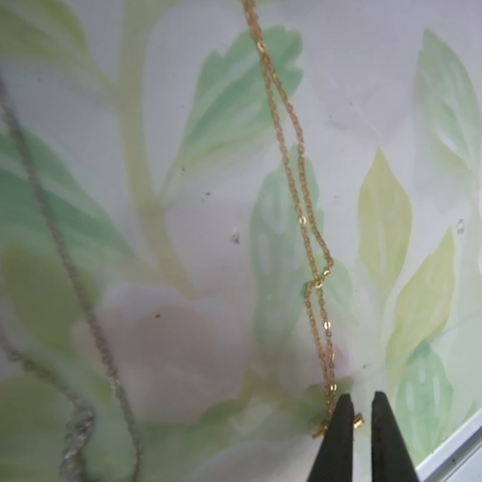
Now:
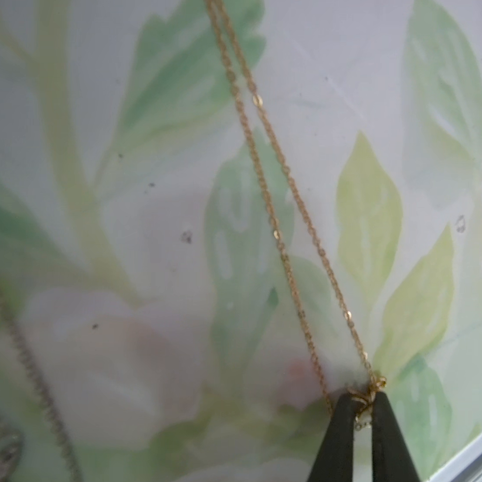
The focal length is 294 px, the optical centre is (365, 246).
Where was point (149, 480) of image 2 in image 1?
[198, 452]
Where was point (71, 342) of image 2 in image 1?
[138, 330]
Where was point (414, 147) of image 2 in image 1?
[422, 161]
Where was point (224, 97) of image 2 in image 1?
[268, 120]
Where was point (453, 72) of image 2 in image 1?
[455, 97]
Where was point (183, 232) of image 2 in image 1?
[232, 234]
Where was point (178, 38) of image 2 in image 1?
[232, 70]
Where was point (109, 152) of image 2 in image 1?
[174, 166]
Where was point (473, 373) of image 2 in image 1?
[470, 357]
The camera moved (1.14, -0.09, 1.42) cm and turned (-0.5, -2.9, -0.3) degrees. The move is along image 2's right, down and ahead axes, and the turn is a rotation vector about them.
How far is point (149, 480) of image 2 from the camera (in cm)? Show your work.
Match in image 1: (198, 452)
Lens distortion: small, but non-square pixels can throw off triangulation
Estimated depth ≈ 7.9 cm
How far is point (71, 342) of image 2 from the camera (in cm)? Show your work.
Match in image 1: (138, 330)
Lens distortion: small, but non-square pixels can throw off triangulation
Estimated depth ≈ 6.9 cm
